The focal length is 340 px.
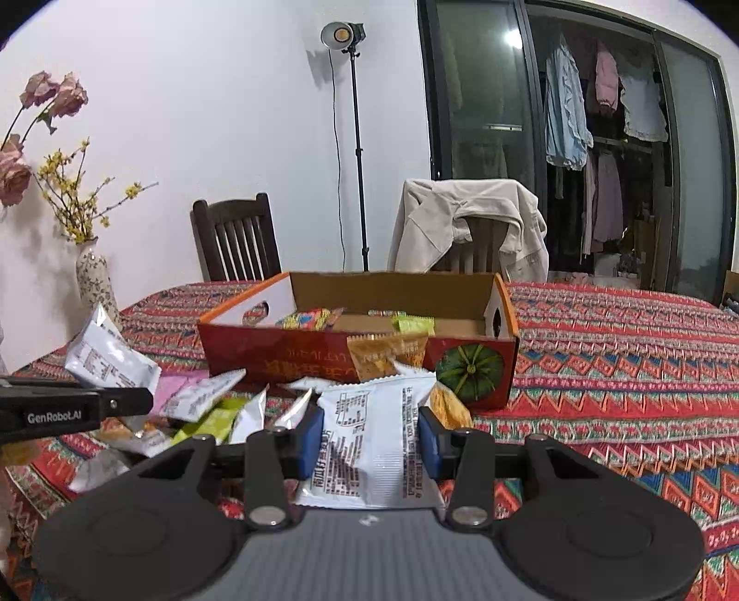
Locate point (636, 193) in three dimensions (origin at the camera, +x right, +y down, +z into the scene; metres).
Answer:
(2.806, -1.480, 2.584)

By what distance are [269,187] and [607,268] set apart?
11.028 ft

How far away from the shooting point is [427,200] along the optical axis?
3.711ft

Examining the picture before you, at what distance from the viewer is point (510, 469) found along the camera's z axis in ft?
0.282

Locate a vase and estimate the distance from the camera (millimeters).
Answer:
[94,287], 469 millimeters

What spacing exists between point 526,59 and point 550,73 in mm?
651

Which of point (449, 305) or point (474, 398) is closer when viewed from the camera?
point (474, 398)

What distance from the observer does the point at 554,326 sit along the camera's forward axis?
0.446 meters

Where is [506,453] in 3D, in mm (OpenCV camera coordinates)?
(38, 33, 87)

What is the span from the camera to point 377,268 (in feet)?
6.323

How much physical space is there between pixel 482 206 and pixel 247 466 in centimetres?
118.4

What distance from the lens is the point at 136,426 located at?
0.621 ft

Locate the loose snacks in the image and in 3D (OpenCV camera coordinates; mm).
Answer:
(216, 407), at (-134, 64, 274)

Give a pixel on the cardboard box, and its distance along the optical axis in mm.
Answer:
(300, 352), 315 mm

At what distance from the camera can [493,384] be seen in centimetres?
27.8

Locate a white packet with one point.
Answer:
(374,444)

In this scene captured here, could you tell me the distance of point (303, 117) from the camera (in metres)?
1.406

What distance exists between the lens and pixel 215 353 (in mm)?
350

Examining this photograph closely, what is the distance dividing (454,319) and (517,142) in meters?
1.802

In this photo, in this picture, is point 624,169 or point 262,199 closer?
point 262,199

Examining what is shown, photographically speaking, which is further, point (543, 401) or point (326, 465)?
point (543, 401)
